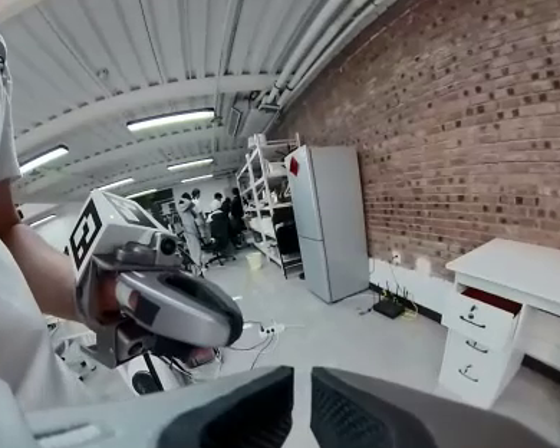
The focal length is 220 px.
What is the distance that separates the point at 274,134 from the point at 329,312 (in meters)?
3.555

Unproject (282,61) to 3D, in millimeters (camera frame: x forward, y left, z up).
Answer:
(2617, 10, 2174)

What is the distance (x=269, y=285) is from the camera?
9.345 feet

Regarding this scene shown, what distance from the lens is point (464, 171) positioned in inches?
42.67

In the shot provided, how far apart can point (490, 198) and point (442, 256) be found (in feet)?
1.788

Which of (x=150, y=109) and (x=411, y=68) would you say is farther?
(x=150, y=109)

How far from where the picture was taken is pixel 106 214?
16.3 cm

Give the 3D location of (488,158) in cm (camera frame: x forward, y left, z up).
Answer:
(91.6, -116.4, 42.4)

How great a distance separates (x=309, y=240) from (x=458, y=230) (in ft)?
4.328

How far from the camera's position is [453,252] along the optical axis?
4.020 ft

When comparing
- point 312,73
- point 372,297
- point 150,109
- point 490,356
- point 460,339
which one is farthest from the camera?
point 150,109

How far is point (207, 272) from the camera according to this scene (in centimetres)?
405.7

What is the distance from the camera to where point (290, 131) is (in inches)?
137.32

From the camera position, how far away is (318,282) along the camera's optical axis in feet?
7.046

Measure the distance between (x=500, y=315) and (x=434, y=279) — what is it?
1.004 m

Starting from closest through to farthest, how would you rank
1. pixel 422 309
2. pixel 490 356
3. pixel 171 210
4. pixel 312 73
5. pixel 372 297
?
pixel 490 356, pixel 422 309, pixel 372 297, pixel 312 73, pixel 171 210

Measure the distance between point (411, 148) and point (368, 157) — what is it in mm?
508

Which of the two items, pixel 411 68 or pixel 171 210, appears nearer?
pixel 411 68

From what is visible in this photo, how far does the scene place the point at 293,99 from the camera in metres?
3.148

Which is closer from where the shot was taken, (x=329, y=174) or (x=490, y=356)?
(x=490, y=356)

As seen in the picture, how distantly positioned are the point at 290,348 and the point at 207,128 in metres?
4.605

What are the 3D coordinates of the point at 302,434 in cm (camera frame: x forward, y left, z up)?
(76.1, -8.8, -101.9)

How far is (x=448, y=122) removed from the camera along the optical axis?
112.0 centimetres
